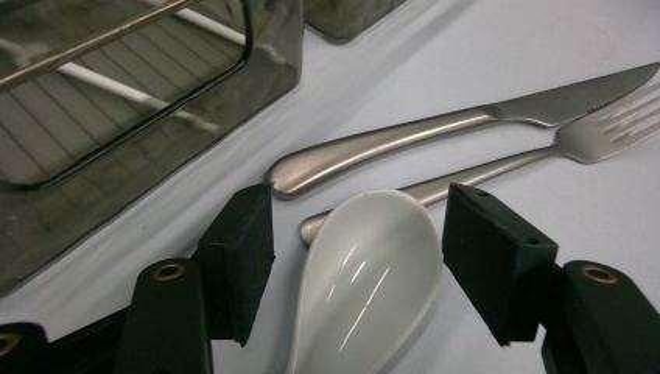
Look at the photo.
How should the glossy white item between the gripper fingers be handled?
Gently, without squeezing too hard.
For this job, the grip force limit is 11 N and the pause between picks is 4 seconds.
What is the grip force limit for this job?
The grip force limit is 11 N.
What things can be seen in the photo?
There is a white spoon, a metal knife, a metal fork and a dark see-through rack or container, with black gripper fingers at the edges.
From this vantage point, how far off is the knife at column 435, row 130, in mm? A rough figure will do. Leave out the unit.
157
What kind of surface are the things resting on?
They are resting on a plain, pale surface.
